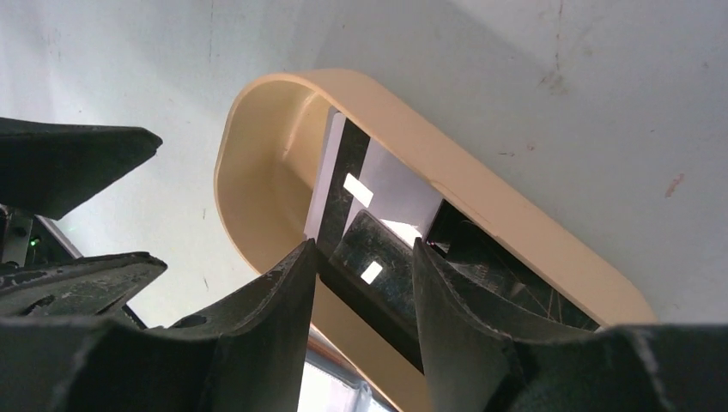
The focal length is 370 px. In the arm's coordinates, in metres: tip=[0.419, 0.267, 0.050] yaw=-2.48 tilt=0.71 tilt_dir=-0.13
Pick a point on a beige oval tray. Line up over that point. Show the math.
Beige oval tray: pixel (269, 154)
Going straight down, the gripper lands at: (379, 234)
Offset right in the image: about -0.073 m
Offset up in the image: about 0.022 m
Image right, in the arm's axes = (cos(yaw), sin(yaw)) = (cos(-2.48), sin(-2.48)) = (-0.789, -0.614)
Image up, in the arm's axes = (-sin(yaw), cos(yaw)) = (0.614, -0.789)
Move = offset right * image right + offset up * image up = -0.073 * (-0.789, -0.614) + 0.022 * (0.614, -0.789) = (0.071, 0.027) m
Goal = tip + move = (0.419, 0.267) + (0.071, 0.027) = (0.490, 0.294) m
Length of the move = sqrt(0.071^2 + 0.027^2) = 0.076 m
Lined up before moving (within 0.02 m)? 0.076 >= 0.02, so no
